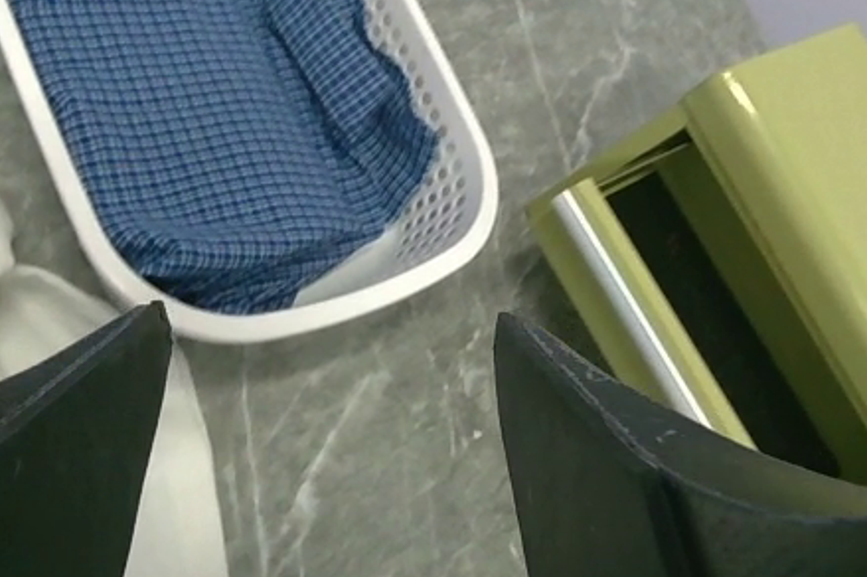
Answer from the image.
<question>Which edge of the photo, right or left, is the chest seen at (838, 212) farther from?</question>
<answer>Left</answer>
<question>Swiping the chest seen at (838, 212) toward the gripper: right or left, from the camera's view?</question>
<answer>Left</answer>
